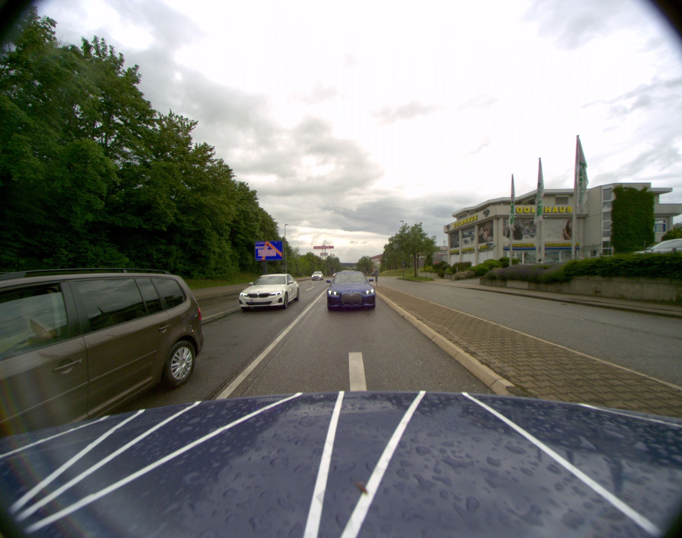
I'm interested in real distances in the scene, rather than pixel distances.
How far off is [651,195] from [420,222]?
1180 inches

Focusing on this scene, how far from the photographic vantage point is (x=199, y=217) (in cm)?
2536

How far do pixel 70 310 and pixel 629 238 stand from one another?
51.1 m

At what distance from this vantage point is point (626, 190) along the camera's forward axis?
32200 millimetres

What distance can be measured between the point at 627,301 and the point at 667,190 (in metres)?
44.3

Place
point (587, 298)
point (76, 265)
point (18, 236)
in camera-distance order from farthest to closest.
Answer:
point (76, 265)
point (18, 236)
point (587, 298)

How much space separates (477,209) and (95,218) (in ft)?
166

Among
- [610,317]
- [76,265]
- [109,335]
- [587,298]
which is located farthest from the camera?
[76,265]

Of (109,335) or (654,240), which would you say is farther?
(654,240)

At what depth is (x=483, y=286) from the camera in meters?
19.8

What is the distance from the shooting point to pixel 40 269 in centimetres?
1393

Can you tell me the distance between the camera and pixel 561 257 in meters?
35.6

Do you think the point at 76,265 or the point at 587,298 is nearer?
the point at 587,298

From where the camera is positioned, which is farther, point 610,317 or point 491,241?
point 491,241

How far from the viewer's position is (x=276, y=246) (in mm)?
32358

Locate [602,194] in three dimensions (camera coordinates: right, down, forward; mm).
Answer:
(35984, -10642, 33125)

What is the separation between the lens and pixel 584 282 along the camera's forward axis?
12.3 metres

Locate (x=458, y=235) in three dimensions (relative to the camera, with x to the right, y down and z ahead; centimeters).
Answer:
(2292, -718, 4717)

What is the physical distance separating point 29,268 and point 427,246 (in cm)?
4016

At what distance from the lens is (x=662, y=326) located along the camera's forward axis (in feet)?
22.1

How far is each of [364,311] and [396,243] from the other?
28.3 metres

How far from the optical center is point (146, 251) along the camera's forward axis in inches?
786

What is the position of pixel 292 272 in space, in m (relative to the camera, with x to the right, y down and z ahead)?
(-12.94, 0.26, 61.84)
